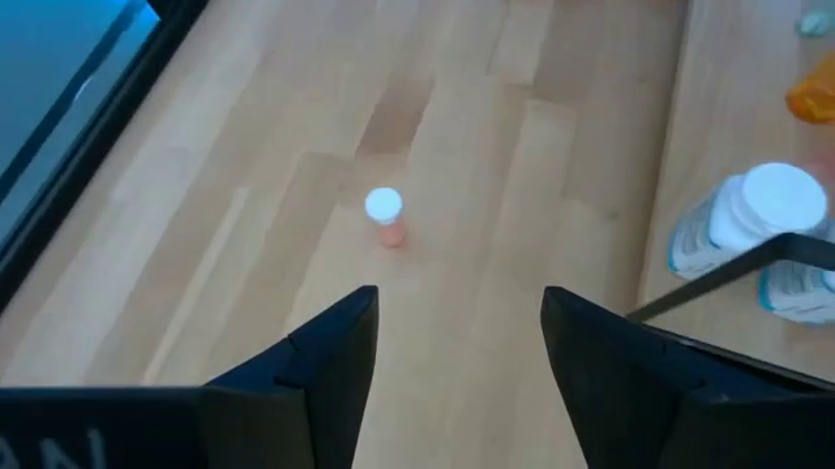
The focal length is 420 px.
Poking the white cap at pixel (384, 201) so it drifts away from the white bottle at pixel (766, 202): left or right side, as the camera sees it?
right
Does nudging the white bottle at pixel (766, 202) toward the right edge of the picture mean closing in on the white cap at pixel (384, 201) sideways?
no
